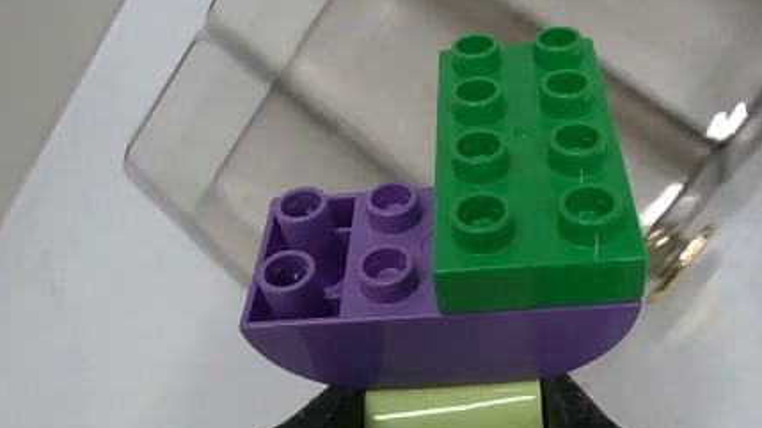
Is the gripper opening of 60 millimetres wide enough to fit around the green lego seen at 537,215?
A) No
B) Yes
B) Yes
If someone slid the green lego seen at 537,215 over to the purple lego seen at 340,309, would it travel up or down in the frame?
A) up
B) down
B) down
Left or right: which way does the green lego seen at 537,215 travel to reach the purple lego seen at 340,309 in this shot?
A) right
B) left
B) left
